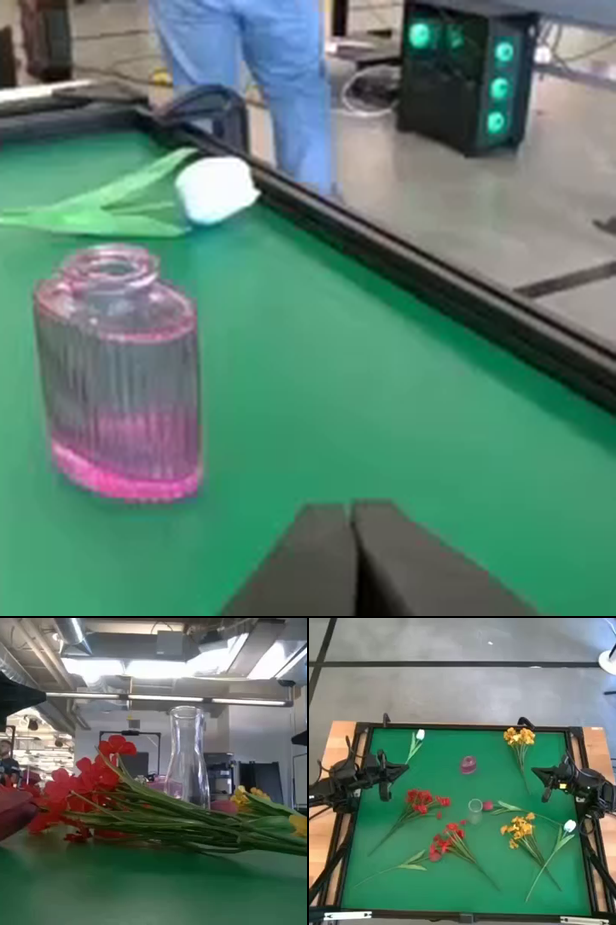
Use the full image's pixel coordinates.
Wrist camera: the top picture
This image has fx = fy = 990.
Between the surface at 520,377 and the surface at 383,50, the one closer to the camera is the surface at 520,377.
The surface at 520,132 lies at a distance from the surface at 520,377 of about 351.1 cm.
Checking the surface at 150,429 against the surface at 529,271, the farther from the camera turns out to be the surface at 529,271.
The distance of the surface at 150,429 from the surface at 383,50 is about 426.0 cm.
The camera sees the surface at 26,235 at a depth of 56.5 cm.
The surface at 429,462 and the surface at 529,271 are 241.8 cm apart.
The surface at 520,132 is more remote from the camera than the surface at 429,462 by 343.7 cm.
